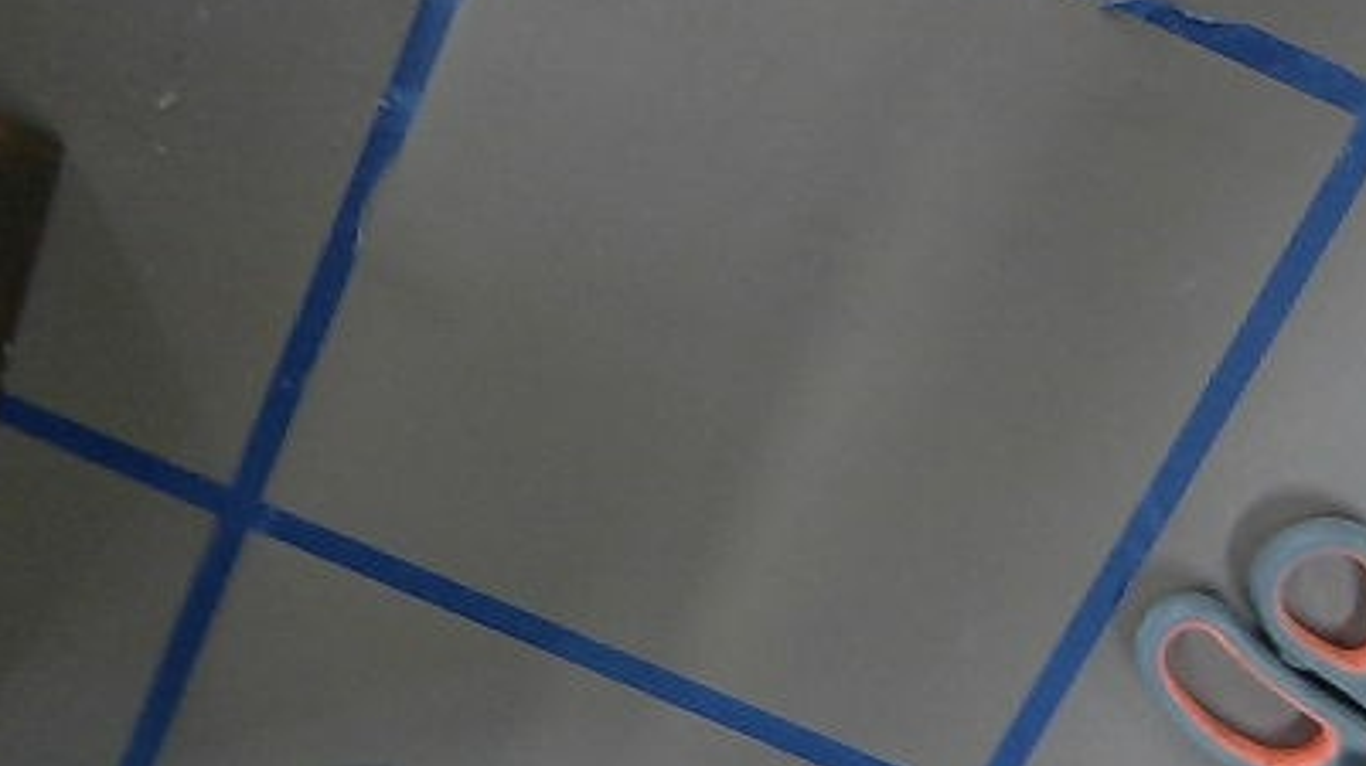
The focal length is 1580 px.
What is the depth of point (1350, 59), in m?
0.411
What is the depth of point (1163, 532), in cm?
45.0
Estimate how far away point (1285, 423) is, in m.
0.438
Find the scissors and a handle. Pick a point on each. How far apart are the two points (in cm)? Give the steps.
Scissors: pixel (1357, 655), depth ≈ 44.9 cm
Handle: pixel (1190, 611), depth ≈ 44.9 cm
Offset in the image plane ≈ 4.9 cm
Depth offset = 44.9 - 44.9 = 0.0 cm
Distance = √(offset in the image plane² + depth offset²) = √(4.9² + 0.0²) = 4.9 cm
